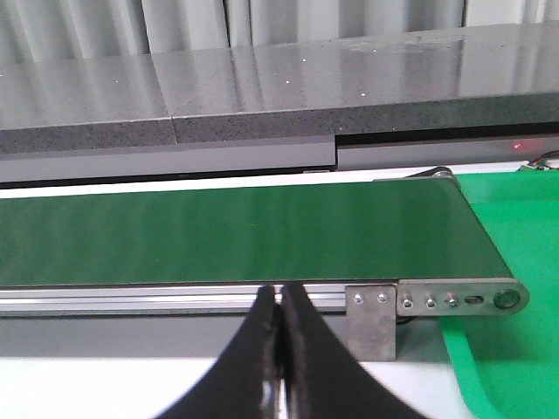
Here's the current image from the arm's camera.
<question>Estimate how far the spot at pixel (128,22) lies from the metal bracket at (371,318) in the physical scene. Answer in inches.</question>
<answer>43.3</answer>
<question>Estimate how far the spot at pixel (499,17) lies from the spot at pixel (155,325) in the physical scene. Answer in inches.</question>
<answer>43.1</answer>
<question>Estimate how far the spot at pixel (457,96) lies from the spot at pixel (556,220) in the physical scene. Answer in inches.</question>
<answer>7.6</answer>
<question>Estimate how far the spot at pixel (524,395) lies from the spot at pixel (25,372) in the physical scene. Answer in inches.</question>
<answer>14.3</answer>
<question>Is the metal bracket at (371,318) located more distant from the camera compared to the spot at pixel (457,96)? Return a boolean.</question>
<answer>False</answer>
